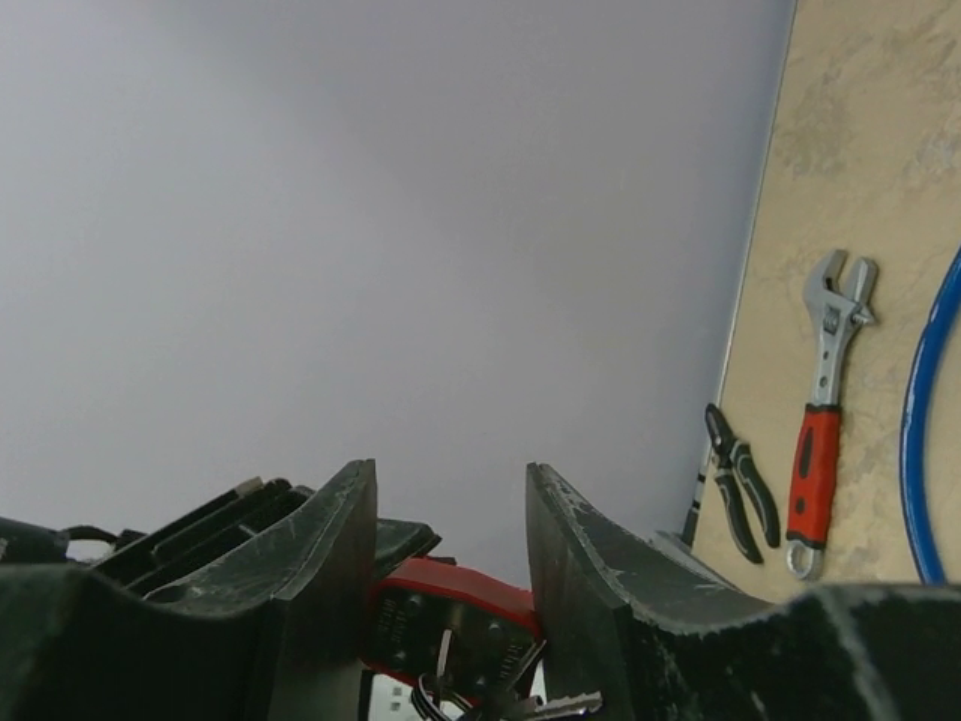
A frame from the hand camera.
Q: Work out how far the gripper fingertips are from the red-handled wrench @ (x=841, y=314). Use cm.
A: 44.8 cm
